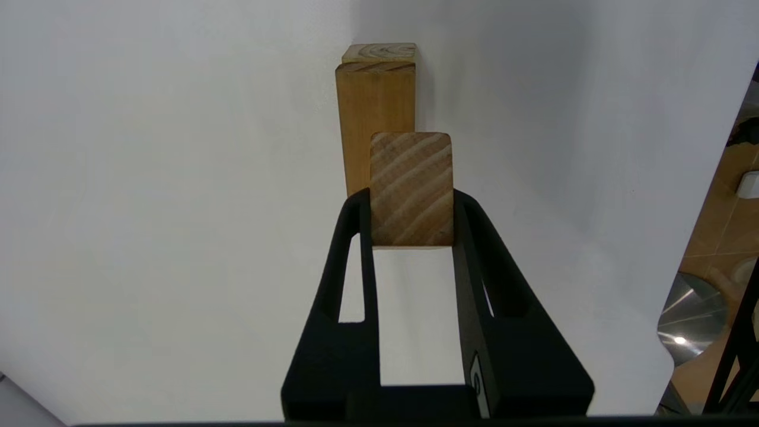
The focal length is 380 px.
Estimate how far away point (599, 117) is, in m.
0.19
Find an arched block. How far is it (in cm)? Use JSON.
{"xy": [380, 52], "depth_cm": 15.7}
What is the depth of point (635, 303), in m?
0.26
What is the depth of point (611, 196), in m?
0.21
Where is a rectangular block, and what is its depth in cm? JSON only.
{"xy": [375, 118], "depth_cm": 14.6}
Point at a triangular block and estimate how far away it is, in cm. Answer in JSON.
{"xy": [411, 188], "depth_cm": 11.3}
